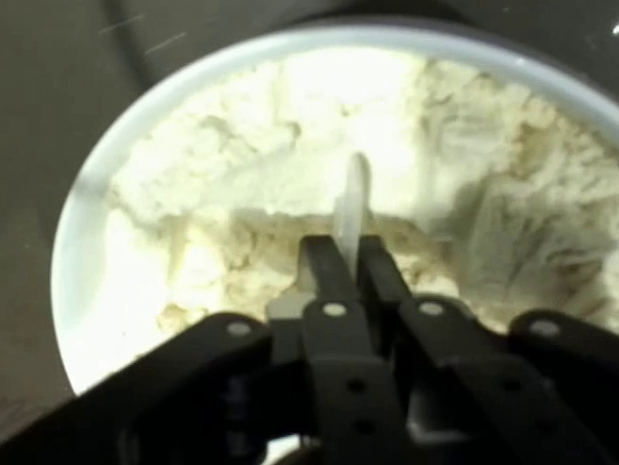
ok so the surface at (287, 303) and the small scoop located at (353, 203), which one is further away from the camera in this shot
the small scoop located at (353, 203)
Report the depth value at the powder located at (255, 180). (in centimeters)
roughly 16.9 cm
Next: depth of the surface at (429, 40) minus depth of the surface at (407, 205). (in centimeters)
roughly -2.7 cm
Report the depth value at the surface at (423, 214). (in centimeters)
roughly 16.9 cm
